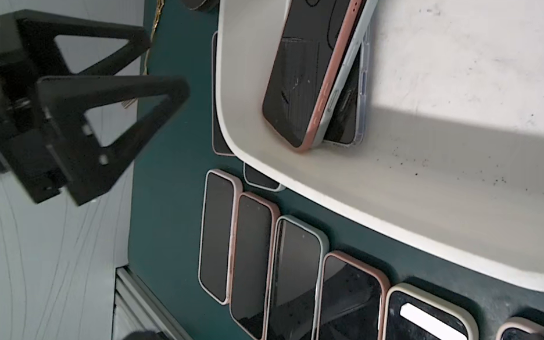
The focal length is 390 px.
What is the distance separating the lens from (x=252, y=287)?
477 mm

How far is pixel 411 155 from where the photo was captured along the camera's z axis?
30.2 cm

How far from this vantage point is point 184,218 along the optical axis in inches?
24.48

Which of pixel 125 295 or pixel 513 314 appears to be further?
pixel 125 295

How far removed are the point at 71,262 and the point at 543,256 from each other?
0.798 meters

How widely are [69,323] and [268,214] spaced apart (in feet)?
1.870

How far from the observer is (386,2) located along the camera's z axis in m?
0.316

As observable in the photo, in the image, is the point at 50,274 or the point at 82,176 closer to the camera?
the point at 82,176

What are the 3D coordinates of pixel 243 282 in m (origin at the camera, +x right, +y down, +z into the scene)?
(-0.029, 0.124, 0.490)

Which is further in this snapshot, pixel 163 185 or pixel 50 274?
pixel 50 274

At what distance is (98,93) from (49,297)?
27.07 inches

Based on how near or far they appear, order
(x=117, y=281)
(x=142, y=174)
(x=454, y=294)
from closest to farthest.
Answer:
(x=454, y=294) < (x=142, y=174) < (x=117, y=281)

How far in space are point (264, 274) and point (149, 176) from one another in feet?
1.138

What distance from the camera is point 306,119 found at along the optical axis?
341 mm

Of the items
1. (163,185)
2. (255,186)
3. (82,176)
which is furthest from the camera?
(163,185)

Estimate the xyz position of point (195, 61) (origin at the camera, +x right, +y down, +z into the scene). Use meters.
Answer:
(-0.107, -0.150, 0.586)

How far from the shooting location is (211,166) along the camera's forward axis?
55.5 cm

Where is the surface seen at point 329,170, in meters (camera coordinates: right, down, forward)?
(0.050, -0.001, 0.320)

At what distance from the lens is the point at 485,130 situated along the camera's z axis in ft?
0.841

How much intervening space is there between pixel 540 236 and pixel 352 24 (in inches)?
7.57

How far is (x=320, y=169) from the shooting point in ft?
1.050

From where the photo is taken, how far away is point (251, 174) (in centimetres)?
47.5

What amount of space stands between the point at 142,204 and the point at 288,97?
1.542 feet
